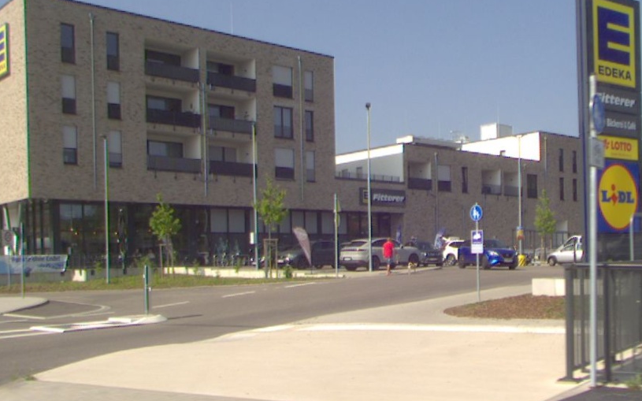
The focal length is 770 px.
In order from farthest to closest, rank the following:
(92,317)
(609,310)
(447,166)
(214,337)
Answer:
(447,166), (92,317), (214,337), (609,310)

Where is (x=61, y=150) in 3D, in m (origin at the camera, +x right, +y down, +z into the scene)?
(-16.04, -2.90, 50.71)

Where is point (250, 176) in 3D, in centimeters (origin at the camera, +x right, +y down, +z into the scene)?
(-517, -168, 5917)

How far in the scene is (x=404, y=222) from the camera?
69.0 m

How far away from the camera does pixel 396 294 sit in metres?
27.3

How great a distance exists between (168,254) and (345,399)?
38383 millimetres

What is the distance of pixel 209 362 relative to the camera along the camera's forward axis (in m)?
12.1

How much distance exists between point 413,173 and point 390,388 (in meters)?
65.1

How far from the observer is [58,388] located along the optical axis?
9811 mm

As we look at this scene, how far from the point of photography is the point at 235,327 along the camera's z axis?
2046 centimetres

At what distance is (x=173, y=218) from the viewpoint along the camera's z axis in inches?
1810

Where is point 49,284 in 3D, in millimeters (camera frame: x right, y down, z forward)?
(-15253, 4629, 45416)

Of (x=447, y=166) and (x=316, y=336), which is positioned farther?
(x=447, y=166)

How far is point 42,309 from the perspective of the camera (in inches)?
1244

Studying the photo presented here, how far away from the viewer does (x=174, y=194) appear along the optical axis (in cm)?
5526

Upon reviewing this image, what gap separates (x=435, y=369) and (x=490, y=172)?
7058cm

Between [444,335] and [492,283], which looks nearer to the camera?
[444,335]

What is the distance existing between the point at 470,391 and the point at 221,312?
18.0m

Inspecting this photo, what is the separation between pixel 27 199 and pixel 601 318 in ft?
155

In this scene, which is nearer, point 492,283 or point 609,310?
point 609,310

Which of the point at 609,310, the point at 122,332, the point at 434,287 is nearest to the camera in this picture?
the point at 609,310

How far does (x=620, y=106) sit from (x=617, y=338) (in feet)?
44.6

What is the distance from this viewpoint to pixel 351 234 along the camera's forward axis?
222 feet
